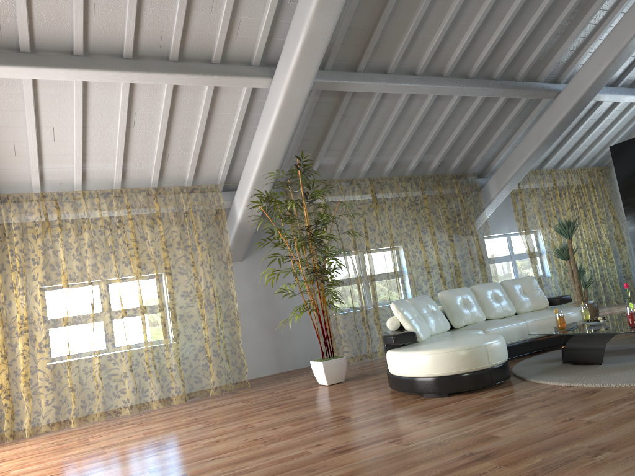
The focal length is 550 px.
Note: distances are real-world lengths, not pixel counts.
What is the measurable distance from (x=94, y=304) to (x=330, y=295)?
8.70 m

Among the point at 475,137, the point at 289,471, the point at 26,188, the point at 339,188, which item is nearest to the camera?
the point at 289,471

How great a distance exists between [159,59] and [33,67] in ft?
3.74

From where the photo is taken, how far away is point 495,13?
6418 mm

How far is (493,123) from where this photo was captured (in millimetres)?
8239

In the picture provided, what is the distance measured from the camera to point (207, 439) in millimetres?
4186

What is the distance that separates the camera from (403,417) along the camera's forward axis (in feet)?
12.6

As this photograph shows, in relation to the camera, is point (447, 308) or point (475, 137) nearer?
point (447, 308)

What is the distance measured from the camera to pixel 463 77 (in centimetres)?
715

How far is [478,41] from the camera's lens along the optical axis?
6.70 metres

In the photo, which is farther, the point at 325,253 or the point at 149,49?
the point at 325,253

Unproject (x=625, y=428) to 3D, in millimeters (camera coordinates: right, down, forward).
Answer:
(1571, 973, 2805)

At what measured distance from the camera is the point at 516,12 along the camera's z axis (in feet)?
21.1

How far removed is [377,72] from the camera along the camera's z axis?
258 inches

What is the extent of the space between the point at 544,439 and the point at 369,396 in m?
2.15

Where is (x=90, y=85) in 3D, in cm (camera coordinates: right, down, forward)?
(-220, -148, 535)

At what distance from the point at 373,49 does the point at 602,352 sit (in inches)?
154

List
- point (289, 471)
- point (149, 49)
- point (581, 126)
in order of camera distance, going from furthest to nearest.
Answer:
point (581, 126) > point (149, 49) > point (289, 471)

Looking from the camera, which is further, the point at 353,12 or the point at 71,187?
the point at 71,187

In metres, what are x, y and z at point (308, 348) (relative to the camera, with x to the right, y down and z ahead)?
(-0.13, 1.62, 8.08)

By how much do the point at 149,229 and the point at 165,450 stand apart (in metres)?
9.60

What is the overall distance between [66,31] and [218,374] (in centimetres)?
847

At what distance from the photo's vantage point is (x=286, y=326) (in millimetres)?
7987
